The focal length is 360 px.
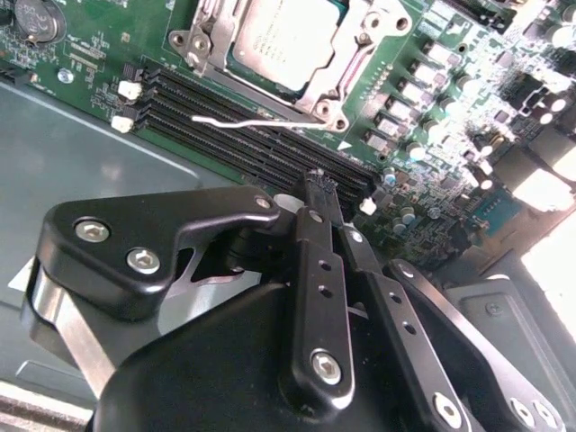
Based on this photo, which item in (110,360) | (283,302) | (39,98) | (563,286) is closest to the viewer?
(110,360)

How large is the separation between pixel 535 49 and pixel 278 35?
123 millimetres

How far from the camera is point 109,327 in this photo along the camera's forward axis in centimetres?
6.7

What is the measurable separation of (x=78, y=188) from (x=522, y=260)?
0.230 m

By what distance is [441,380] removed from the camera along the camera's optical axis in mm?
71

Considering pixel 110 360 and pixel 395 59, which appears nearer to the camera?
pixel 110 360

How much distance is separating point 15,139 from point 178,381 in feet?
0.565

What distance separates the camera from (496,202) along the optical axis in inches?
8.28

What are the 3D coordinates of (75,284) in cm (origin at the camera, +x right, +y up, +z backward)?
(-4.1, -1.4, -6.8)

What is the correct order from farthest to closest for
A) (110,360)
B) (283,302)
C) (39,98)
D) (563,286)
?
1. (39,98)
2. (563,286)
3. (283,302)
4. (110,360)

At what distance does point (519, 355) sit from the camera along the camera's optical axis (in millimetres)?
154

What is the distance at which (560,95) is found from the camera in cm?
17.2

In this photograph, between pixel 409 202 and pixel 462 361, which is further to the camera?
pixel 409 202

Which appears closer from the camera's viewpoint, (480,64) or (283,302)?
(283,302)

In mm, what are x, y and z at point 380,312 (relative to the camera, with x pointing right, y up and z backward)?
(23, -24, -86)

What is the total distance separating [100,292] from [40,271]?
16 millimetres

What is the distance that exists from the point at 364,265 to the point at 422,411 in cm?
5.1

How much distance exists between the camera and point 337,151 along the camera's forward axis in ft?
0.677

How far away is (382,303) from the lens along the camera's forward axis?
8.9 cm

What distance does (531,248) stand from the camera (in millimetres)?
188

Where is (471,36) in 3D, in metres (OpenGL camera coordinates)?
(0.087, 0.084, -0.167)

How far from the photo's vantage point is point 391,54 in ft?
0.571
